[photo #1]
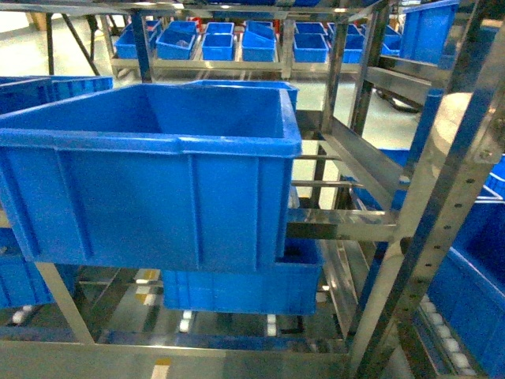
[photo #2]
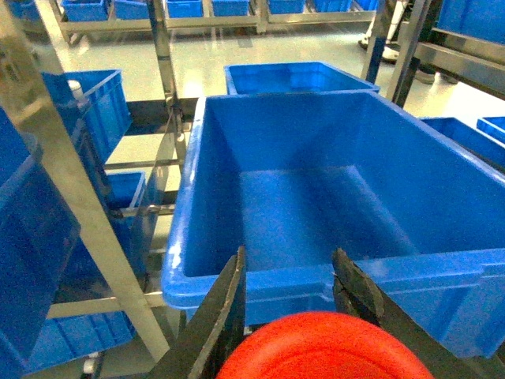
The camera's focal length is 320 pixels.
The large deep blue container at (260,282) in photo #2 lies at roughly 22.9 centimeters from the camera.
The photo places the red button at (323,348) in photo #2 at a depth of 6.0 centimeters.
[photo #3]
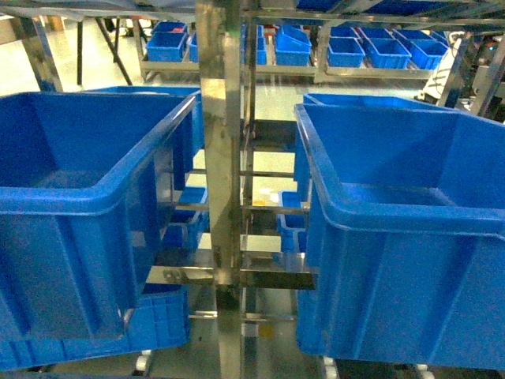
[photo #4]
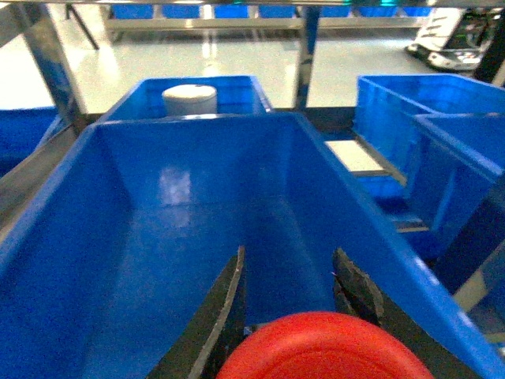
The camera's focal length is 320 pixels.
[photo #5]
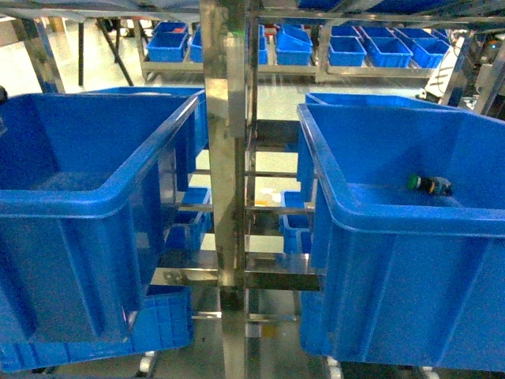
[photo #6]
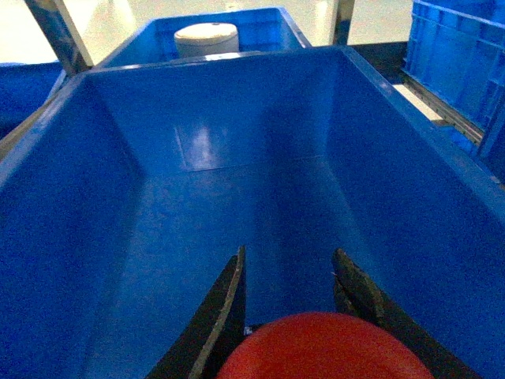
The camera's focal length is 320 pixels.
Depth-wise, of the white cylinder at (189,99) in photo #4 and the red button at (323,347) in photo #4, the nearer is the red button.
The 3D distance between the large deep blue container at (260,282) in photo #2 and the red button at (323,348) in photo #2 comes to 17.2 centimeters.
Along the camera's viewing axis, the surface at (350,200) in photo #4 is 35.3 centimeters out.
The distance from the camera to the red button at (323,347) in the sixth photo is 5.9 centimeters.
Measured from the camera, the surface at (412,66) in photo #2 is 98.1 centimeters away.
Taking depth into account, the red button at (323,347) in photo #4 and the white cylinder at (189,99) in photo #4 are 83.8 centimeters apart.
